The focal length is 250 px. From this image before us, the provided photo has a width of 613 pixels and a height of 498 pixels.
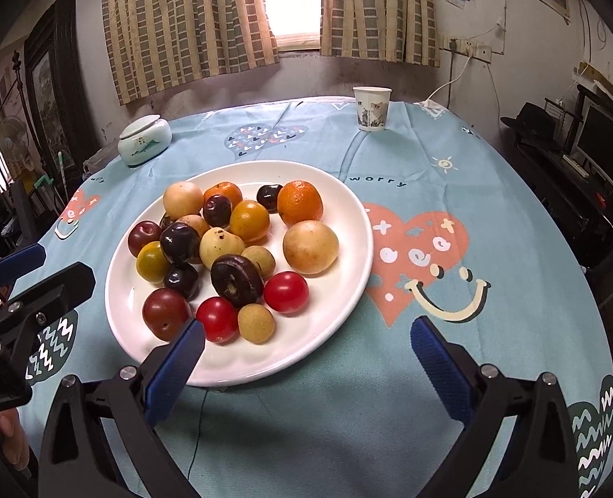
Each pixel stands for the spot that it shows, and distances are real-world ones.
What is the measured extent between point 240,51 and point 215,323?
40.87 inches

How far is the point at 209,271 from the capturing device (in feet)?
0.71

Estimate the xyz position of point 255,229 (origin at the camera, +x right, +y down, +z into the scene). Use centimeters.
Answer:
(-4.5, -1.7, 21.7)

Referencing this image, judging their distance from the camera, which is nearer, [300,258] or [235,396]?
[235,396]

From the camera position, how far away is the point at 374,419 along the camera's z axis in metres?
0.13

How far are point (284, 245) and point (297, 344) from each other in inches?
3.17

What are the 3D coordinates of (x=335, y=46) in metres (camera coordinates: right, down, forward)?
(0.105, -0.767, 0.709)

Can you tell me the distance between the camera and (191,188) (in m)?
0.23

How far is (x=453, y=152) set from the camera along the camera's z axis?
33.1 centimetres

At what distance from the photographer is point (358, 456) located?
0.11 m

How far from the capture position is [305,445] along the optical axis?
0.400 ft

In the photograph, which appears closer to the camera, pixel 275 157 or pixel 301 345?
pixel 301 345

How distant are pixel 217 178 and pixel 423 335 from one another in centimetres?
28.5

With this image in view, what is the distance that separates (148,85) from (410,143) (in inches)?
47.86

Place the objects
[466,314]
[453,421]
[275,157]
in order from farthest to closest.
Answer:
1. [275,157]
2. [466,314]
3. [453,421]

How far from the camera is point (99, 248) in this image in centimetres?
26.6

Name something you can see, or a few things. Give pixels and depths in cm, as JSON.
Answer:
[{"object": "printed white paper cup", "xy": [371, 107], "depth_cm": 38.6}, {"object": "small tan round fruit", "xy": [256, 322], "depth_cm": 16.0}]

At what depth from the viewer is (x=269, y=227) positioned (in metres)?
0.23
